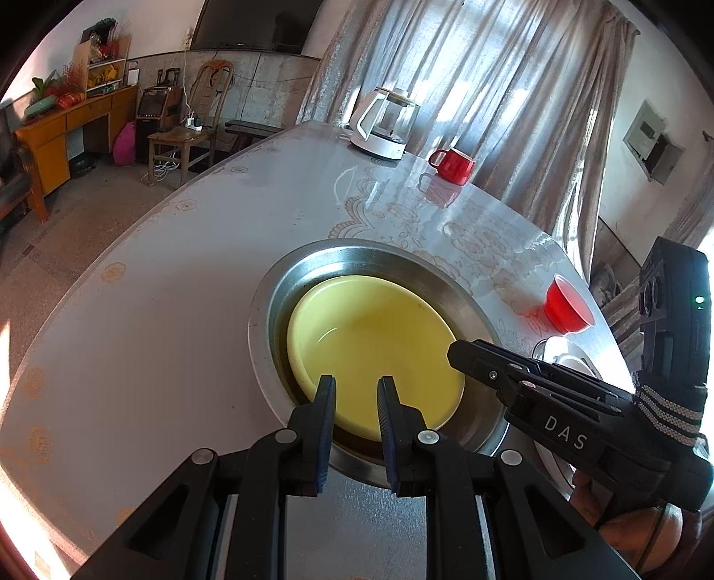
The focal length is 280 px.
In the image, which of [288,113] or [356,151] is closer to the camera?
[356,151]

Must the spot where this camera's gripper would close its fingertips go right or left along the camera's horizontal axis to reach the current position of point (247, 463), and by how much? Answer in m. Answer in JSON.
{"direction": "left", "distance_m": 0.029}

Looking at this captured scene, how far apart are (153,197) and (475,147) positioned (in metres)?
2.192

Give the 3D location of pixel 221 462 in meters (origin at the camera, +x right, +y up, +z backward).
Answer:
(-0.041, -0.046, -0.067)

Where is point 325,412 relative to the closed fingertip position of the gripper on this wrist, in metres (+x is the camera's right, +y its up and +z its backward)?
(-0.011, -0.001, 0.037)

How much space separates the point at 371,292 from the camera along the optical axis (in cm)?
19.5

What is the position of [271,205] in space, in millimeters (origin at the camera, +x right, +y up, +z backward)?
(-99, 126, -297)

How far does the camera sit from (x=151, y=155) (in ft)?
4.331

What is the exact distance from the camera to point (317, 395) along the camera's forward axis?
10.5cm

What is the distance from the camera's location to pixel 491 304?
32.7cm

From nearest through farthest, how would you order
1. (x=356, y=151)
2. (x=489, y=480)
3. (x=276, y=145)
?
(x=489, y=480) → (x=276, y=145) → (x=356, y=151)

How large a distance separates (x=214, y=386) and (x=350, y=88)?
74.98 inches

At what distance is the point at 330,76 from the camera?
1.260m

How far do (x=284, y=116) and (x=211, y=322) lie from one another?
78.99 inches

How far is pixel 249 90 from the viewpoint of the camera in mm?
1399

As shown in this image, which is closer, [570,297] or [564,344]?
[564,344]

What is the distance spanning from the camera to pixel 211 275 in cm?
20.3

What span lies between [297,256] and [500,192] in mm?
1873

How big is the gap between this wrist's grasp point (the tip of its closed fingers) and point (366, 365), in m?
0.052

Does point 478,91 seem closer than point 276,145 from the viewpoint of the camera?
No

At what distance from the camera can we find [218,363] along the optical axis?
16.1 centimetres

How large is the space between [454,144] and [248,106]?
150.3 centimetres

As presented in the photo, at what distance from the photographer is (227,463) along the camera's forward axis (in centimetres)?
6.7

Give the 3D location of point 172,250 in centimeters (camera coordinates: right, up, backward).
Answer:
(-16.6, 5.6, -20.4)

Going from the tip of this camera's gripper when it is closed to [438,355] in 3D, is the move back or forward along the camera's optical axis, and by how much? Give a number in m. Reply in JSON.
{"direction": "forward", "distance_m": 0.050}

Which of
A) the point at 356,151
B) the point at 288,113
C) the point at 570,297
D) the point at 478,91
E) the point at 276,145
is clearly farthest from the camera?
the point at 288,113

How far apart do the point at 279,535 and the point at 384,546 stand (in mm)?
123
